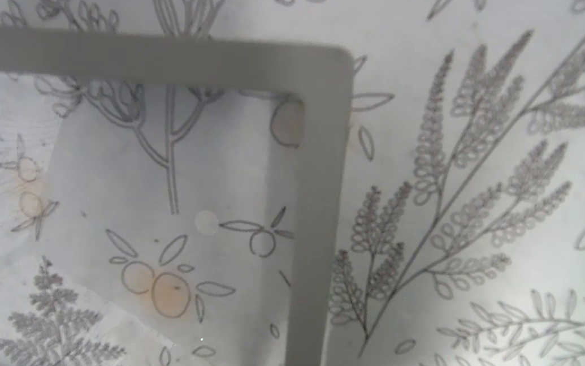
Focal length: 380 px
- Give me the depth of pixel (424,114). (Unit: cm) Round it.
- 8cm
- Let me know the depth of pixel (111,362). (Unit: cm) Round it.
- 11cm
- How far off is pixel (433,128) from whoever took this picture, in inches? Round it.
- 3in
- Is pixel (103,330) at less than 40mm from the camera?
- no
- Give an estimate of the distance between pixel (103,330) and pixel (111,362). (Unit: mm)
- 11mm
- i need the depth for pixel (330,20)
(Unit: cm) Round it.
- 8cm
